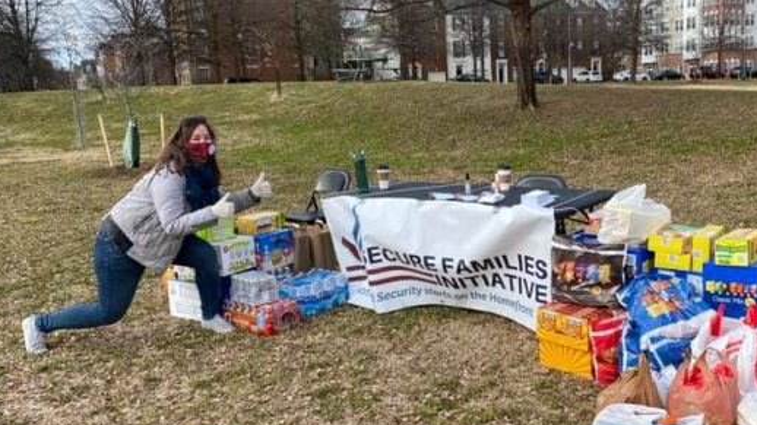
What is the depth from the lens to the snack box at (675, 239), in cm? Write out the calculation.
Edge pixels: (648, 239), (691, 243)
Actual size parallel to the image plane ≈ 24.9 cm
Size in the image = √((691 - 648)² + (243 - 239)²) = 43 px
Focal length ≈ 720 px
Depth = focal length · actual size / size in the image = 720 · 24.9 / 43 = 416.9 cm
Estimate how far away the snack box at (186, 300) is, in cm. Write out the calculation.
Edge pixels: (184, 280), (184, 320)
Actual size parallel to the image plane ≈ 30.6 cm
Size in the image = 320 - 280 = 40 px
Depth = focal length · actual size / size in the image = 720 · 30.6 / 40 = 550.8 cm
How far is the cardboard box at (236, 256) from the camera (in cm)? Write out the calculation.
Edge pixels: (218, 258), (255, 251)
Actual size parallel to the image plane ≈ 28.1 cm
Size in the image = √((255 - 218)² + (258 - 251)²) = 38 px
Depth = focal length · actual size / size in the image = 720 · 28.1 / 38 = 532.4 cm
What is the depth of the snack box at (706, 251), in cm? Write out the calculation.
Edge pixels: (714, 224), (692, 271)
Actual size parallel to the image plane ≈ 28.4 cm
Size in the image = √((714 - 692)² + (271 - 224)²) = 52 px
Depth = focal length · actual size / size in the image = 720 · 28.4 / 52 = 393.2 cm
